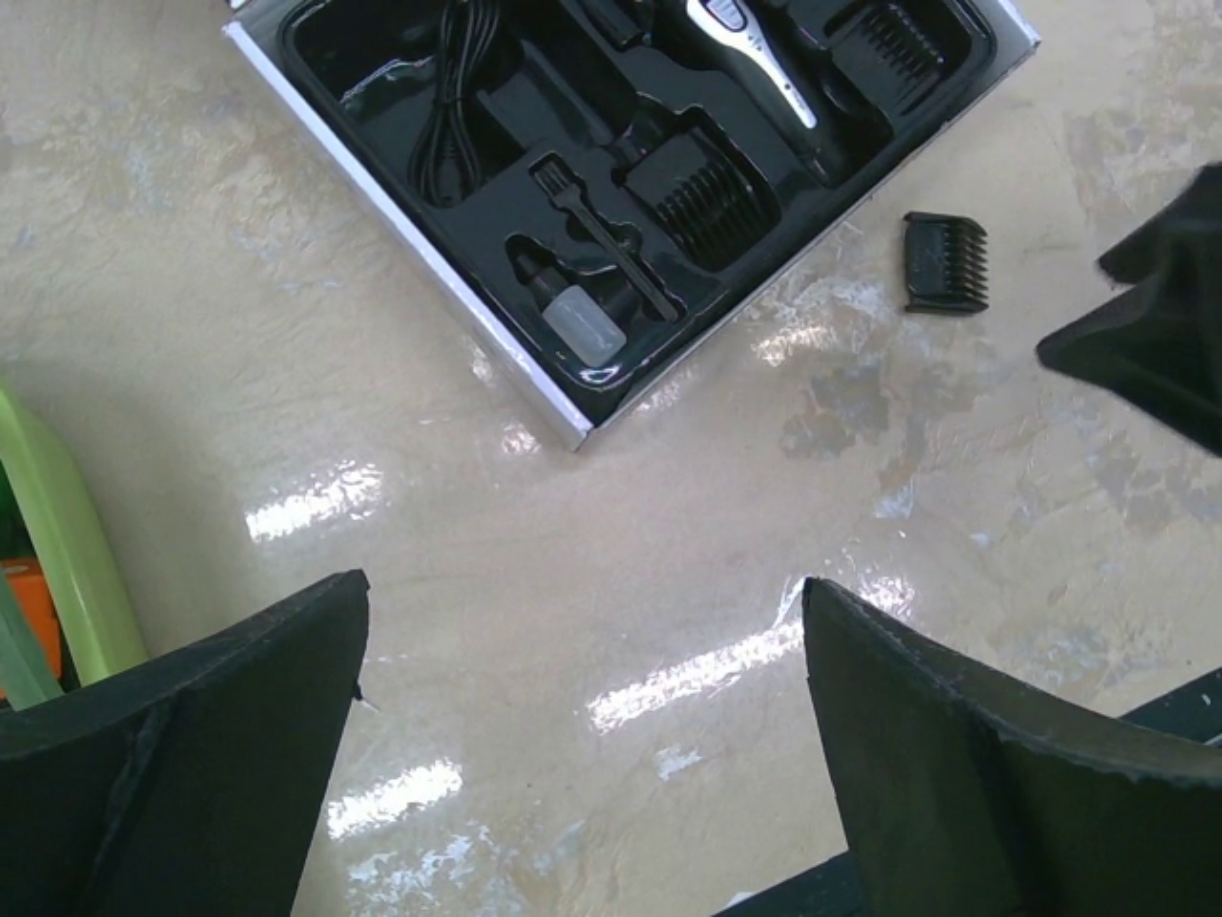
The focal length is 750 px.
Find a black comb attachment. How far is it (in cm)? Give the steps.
Pixel: (944, 247)
Endpoints: (947, 216), (947, 314)
Span in the image = 314 - 216 = 98 px
Actual span ≈ 5.0 cm
Distance = focal length · actual span / span in the image = 750 · 5.0 / 98 = 38.3 cm
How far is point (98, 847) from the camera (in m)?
0.071
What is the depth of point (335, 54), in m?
0.311
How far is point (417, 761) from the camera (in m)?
0.318
